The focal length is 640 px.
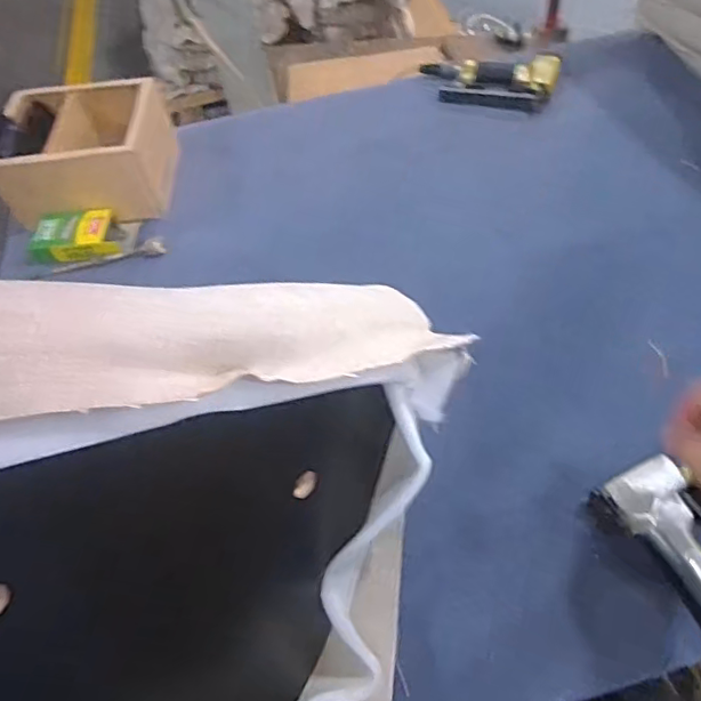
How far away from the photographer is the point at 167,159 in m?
1.03

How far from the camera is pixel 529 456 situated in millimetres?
682

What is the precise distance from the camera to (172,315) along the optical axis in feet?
1.06

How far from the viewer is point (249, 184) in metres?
0.99

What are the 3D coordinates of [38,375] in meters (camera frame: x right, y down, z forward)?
(-0.120, 0.009, 0.255)

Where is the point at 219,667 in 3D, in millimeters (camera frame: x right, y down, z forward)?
(-99, 241, 513)

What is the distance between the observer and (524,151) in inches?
39.48

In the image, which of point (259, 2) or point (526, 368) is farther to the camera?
point (259, 2)

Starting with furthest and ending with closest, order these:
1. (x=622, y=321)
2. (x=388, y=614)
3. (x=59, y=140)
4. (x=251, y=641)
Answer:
(x=59, y=140) → (x=622, y=321) → (x=388, y=614) → (x=251, y=641)

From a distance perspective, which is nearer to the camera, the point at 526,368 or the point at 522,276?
the point at 526,368

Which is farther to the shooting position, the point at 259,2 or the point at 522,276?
the point at 259,2

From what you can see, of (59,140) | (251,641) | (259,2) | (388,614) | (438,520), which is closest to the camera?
(251,641)

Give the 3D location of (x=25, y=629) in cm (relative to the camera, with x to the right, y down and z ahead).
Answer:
(-19.7, 16.9, 41.5)

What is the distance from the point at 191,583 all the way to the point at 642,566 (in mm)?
417

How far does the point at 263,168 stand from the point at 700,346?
685mm

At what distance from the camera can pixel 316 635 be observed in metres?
0.58

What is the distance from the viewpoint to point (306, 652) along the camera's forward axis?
57.6 centimetres

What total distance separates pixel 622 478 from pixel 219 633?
16.09 inches

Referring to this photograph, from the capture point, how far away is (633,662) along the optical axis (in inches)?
23.25

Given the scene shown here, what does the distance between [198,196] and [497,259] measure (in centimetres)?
46.4

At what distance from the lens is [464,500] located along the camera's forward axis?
0.67 metres

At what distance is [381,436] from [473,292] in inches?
12.64

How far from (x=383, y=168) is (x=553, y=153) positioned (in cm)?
27.6
